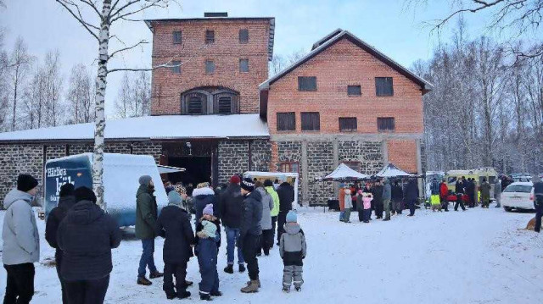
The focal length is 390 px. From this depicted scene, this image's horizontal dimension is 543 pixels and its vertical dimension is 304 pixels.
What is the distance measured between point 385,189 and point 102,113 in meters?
11.0

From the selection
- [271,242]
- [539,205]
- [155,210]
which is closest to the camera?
[155,210]

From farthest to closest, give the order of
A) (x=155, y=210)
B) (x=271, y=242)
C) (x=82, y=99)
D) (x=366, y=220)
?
1. (x=82, y=99)
2. (x=366, y=220)
3. (x=271, y=242)
4. (x=155, y=210)

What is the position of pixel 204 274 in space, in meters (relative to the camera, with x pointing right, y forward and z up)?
(-0.95, 5.62, -1.75)

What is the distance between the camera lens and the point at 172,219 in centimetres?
561

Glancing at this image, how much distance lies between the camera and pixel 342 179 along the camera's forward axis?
19.2 meters

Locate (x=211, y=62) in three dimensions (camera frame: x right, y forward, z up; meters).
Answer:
(-4.32, 28.52, 6.50)

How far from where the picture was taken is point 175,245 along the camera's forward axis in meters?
5.55

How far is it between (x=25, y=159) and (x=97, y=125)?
53.7ft

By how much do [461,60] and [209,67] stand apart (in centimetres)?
1895

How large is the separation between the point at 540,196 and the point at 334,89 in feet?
44.6

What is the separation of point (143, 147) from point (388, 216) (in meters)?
13.7

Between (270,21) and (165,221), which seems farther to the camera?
(270,21)

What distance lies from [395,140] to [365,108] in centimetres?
254

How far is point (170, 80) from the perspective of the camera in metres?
28.2

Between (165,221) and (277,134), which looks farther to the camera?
(277,134)

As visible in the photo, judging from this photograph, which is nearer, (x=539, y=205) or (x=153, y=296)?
(x=153, y=296)

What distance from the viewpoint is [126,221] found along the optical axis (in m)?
10.6

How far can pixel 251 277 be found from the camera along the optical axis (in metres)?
6.09

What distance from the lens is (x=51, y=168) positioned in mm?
11156

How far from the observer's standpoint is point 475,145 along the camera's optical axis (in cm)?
3145

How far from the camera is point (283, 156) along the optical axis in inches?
877

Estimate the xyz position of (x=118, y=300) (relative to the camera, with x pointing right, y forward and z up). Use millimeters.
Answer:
(-2167, 5586, -2101)
